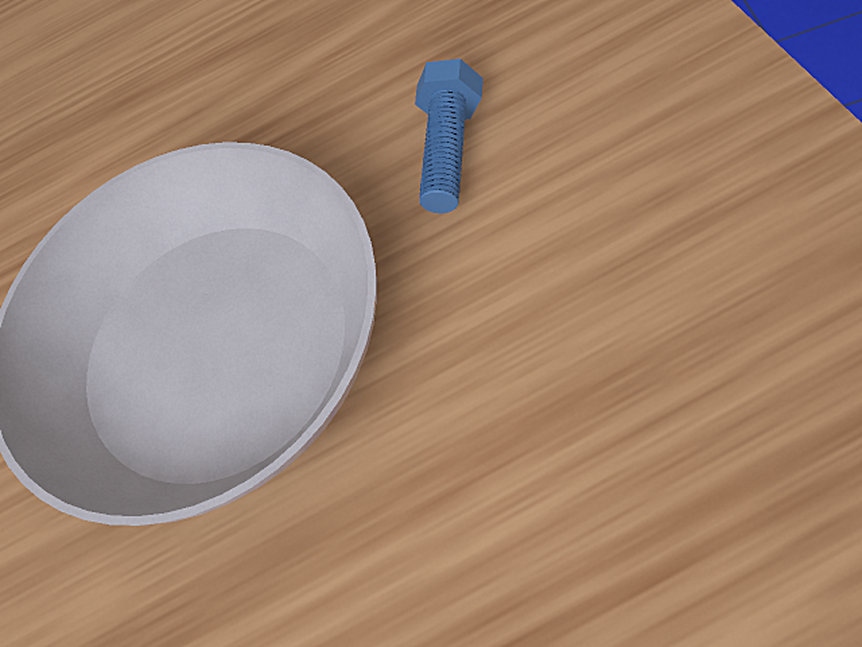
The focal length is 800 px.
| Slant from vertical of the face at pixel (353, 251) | 31 degrees |
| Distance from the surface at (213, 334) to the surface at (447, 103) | 100 millimetres |
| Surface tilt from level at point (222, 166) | 65 degrees |
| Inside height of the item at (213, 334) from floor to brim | 22 millimetres |
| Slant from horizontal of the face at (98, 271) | 52 degrees |
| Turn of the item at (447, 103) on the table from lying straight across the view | 85 degrees |
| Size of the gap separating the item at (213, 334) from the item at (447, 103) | 22 millimetres |
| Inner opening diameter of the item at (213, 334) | 110 millimetres |
